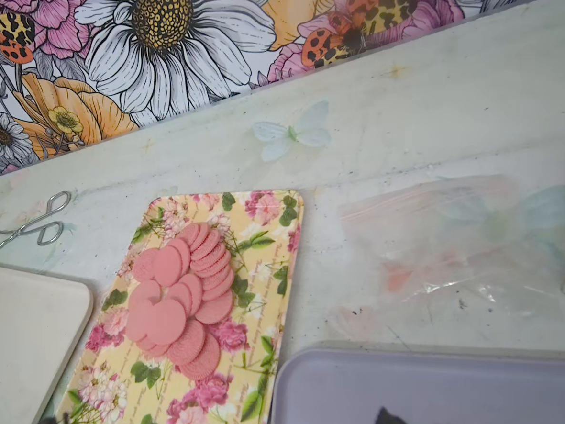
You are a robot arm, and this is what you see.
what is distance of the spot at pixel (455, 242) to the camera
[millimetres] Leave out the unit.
311
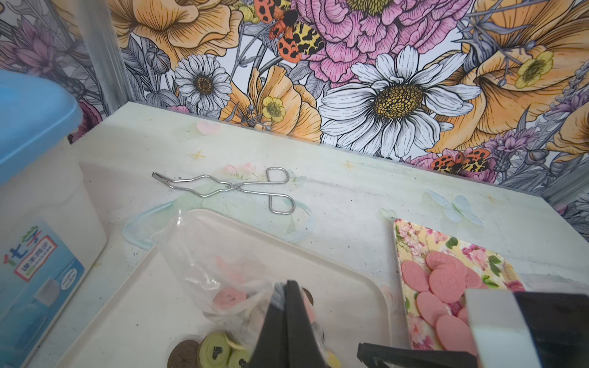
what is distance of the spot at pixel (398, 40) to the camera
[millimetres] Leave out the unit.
402
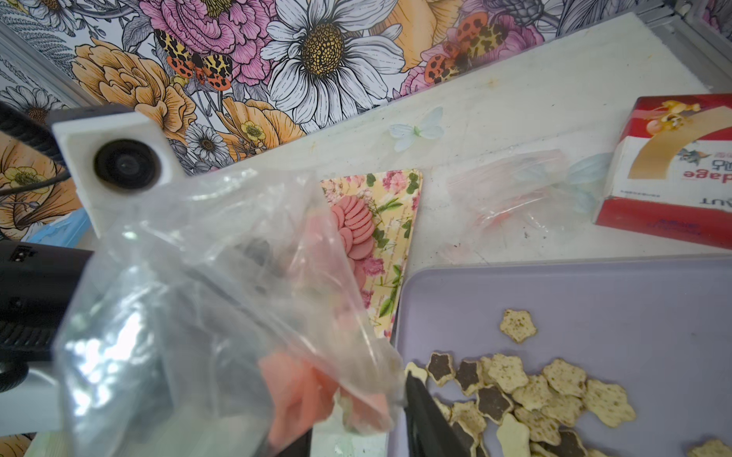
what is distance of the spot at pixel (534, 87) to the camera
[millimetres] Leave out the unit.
427
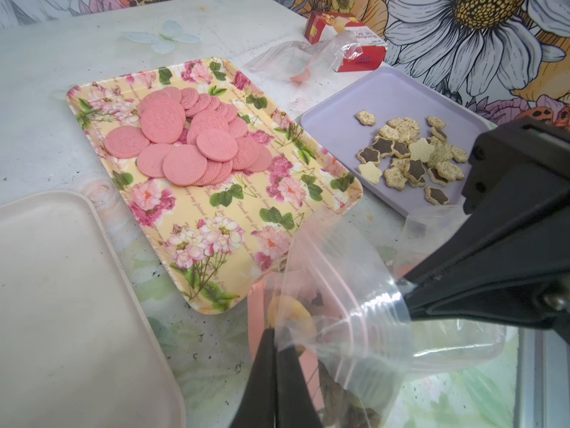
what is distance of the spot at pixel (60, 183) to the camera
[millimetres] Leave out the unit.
218
